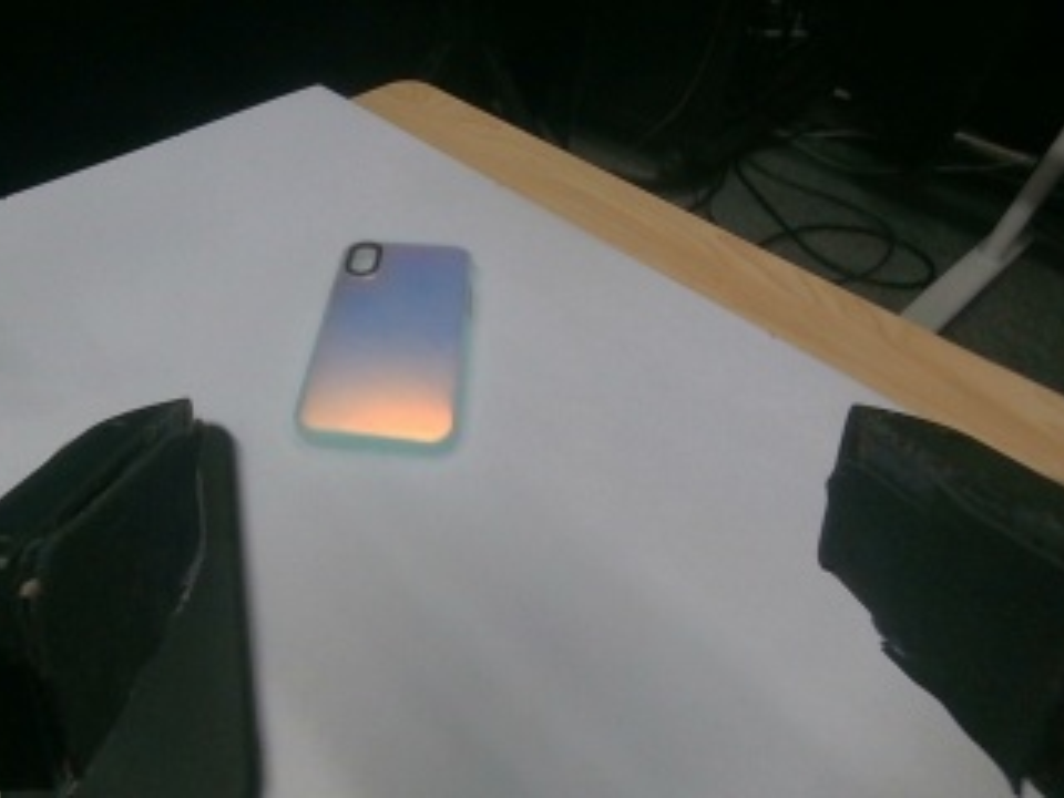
The width across the blue-to-pink gradient works out to 7.6 cm.
Measured from the camera, the blue-to-pink gradient is 36.6 cm away.
